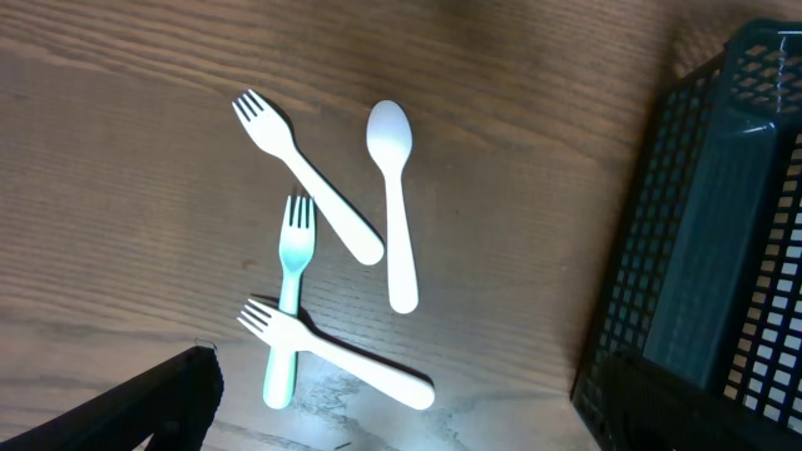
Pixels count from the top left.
Q: To slide the black basket located at [699, 307] away from the centre of the photo, which side of it should you push on, left or right?
A: left
Q: Suppose you stand behind the camera facing the same way. Which shoulder, left or right, is the black basket located at [699, 307] closer to?
A: right
